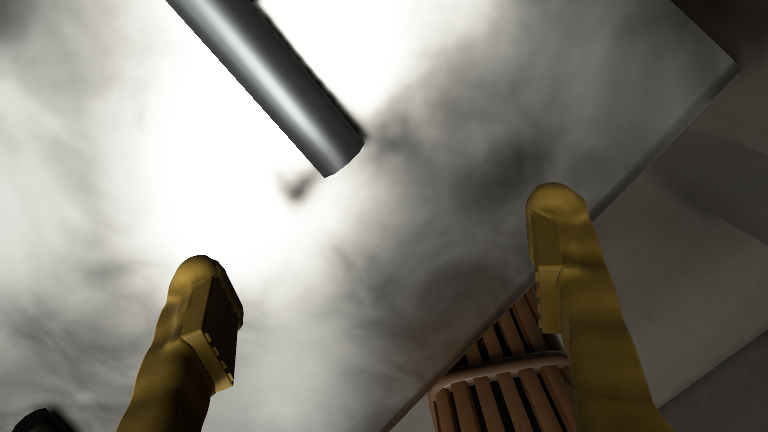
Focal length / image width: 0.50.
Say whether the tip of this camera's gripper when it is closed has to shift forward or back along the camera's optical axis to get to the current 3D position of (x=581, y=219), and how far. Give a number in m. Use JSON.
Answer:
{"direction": "back", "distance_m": 0.028}

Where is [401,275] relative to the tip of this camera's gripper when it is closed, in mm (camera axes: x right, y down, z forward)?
(12, 17, 62)

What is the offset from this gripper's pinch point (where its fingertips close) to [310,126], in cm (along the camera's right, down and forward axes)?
(-2.3, -4.5, 0.4)

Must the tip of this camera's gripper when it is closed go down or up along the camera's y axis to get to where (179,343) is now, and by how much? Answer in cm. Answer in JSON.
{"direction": "down", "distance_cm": 1.9}

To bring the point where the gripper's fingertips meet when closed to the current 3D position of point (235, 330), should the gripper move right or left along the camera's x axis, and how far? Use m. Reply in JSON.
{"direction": "left", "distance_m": 0.045}

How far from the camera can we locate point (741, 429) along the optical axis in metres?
1.339

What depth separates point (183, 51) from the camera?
0.479 feet

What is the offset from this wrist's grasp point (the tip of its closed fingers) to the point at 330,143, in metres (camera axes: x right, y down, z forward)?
(-0.016, -0.040, 0.008)

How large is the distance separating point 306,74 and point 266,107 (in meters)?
0.018

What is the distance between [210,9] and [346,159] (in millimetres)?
64

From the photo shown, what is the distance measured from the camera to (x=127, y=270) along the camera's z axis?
0.190m

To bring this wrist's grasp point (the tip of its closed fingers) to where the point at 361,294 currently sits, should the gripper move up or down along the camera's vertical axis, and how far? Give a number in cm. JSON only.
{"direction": "down", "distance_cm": 2.7}

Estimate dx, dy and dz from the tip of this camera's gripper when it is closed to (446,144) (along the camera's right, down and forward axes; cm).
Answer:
(3.0, -4.4, 3.1)

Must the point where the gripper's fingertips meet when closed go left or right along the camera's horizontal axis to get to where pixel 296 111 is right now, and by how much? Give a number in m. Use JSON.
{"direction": "left", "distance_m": 0.028}

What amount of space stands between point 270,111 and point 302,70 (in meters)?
0.018

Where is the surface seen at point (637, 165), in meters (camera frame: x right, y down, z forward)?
(0.113, -0.023, 0.174)

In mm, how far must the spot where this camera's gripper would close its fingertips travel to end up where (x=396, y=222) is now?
49

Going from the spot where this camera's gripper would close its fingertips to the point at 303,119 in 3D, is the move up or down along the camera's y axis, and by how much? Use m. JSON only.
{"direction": "up", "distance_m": 0.047}

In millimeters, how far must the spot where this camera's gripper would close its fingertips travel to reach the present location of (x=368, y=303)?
77

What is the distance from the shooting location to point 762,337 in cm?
140.7
